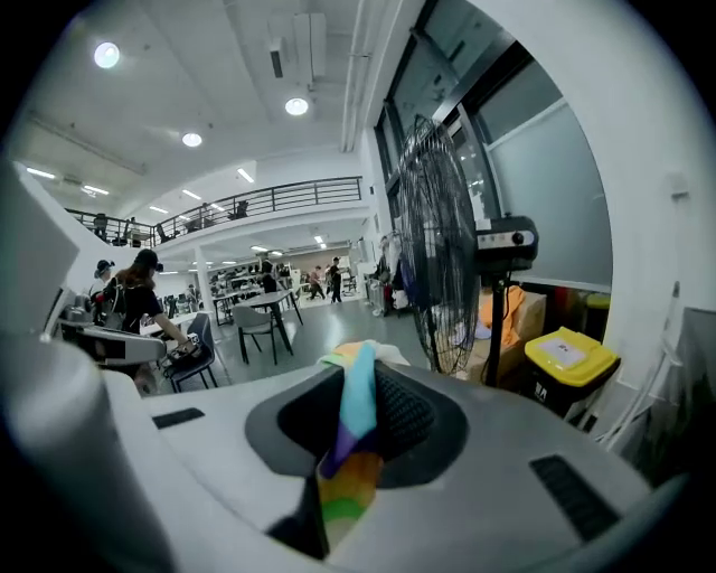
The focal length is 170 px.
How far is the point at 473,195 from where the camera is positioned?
1442mm

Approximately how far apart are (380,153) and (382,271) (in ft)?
9.476

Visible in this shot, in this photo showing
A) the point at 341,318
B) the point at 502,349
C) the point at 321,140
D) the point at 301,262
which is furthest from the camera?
the point at 301,262

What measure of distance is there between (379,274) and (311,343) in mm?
2228

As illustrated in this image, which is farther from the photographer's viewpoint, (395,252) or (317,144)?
(317,144)

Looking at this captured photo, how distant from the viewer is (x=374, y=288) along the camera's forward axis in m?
3.230

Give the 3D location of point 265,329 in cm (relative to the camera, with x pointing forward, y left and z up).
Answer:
(180.7, 113.1, -58.6)

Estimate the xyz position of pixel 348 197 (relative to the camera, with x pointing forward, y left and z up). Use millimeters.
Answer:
(4704, 378, 2443)

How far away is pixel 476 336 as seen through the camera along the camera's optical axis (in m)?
0.921

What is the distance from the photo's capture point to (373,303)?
12.614 feet

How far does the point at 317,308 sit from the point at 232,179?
5.115m

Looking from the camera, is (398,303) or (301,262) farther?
(301,262)

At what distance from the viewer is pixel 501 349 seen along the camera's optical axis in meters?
0.742

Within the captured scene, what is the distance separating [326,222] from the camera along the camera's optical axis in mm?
4719

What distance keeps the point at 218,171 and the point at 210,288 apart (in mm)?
3885

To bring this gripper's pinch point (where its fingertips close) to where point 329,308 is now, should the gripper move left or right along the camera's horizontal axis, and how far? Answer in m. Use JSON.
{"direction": "left", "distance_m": 0.831}

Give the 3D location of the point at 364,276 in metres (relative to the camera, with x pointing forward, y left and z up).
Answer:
(4.662, -0.080, 0.088)

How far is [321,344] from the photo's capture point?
227.8cm

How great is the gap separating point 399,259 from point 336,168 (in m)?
3.867

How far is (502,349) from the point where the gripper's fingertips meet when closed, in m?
1.066

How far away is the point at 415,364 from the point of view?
151.3 centimetres

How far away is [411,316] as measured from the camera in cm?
287.5

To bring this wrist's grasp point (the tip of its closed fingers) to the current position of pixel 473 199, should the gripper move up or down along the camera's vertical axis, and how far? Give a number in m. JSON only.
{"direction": "up", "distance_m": 0.878}

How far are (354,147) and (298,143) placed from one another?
171.2 centimetres

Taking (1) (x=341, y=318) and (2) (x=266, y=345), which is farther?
(1) (x=341, y=318)

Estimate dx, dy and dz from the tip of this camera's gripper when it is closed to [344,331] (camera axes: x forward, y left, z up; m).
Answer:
(2.552, 0.272, -0.783)

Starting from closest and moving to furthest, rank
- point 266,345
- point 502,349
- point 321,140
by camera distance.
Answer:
point 502,349
point 266,345
point 321,140
